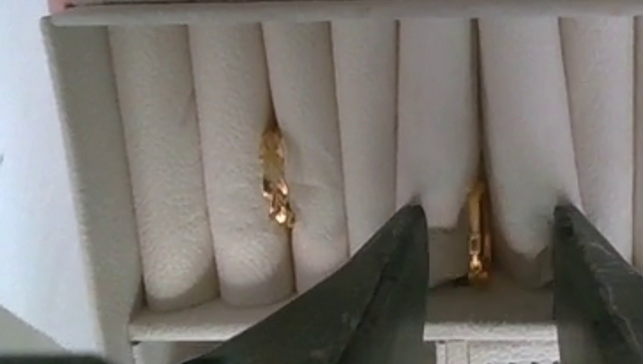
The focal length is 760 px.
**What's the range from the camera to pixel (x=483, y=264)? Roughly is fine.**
0.15m

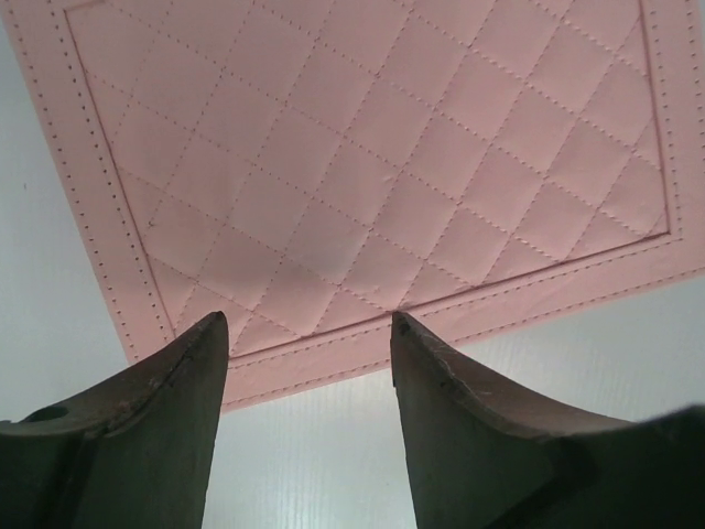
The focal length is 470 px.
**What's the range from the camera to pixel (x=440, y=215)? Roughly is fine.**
0.23m

